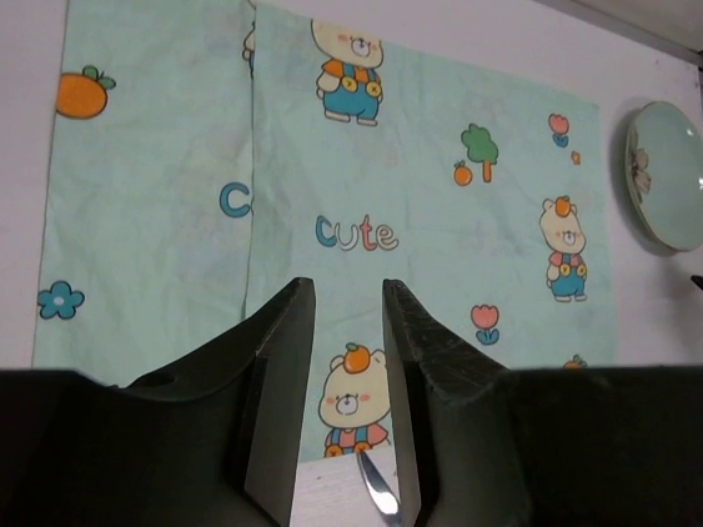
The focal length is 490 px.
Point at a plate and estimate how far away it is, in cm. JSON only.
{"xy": [669, 175], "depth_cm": 66.5}
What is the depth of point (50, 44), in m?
0.32
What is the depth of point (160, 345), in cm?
33.1
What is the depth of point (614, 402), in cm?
3.2
